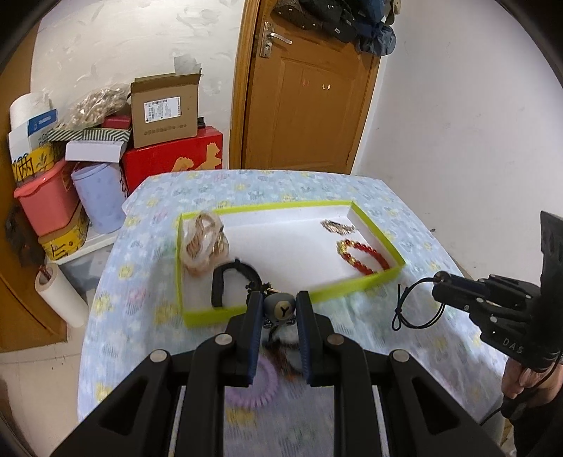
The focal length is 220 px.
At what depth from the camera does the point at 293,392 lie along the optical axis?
15.8cm

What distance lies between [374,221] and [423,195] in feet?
3.49

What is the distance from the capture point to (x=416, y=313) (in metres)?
0.23

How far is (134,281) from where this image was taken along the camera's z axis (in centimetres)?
21.6

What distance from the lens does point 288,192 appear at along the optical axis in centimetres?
40.9

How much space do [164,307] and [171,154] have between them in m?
0.66

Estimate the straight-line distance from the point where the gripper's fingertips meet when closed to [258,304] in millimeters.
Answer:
31

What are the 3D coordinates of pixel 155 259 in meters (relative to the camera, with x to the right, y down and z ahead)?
(-0.158, 0.024, 0.247)

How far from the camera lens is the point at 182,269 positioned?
0.23 metres

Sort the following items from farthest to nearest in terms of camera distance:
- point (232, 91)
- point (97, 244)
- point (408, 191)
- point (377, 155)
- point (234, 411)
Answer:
point (377, 155), point (408, 191), point (232, 91), point (97, 244), point (234, 411)

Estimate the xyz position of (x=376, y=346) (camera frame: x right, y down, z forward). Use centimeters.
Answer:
(10.7, 11.5, 19.8)

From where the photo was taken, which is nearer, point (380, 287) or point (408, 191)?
point (380, 287)

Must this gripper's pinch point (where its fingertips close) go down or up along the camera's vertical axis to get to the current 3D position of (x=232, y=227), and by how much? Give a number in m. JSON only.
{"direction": "up", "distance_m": 0.054}

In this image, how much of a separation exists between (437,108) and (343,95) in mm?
581

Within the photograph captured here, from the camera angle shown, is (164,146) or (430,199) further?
(430,199)

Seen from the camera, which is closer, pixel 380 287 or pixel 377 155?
pixel 380 287

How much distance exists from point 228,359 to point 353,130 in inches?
58.59

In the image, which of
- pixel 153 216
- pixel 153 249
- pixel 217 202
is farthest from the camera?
pixel 217 202

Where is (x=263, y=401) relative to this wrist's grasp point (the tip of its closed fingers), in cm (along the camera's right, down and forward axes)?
(-1.2, 10.4, 1.9)

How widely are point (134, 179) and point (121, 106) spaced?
0.916 ft

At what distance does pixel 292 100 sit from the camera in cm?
89.7

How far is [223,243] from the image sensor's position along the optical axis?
26.2cm

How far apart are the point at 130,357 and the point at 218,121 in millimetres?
951

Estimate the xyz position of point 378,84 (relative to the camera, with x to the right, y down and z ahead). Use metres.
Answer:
(0.665, -1.045, 1.046)

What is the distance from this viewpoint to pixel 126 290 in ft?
0.67

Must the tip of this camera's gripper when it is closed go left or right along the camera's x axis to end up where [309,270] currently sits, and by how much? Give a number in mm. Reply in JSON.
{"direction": "right", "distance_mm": 39}

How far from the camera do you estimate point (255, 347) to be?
7.6 cm
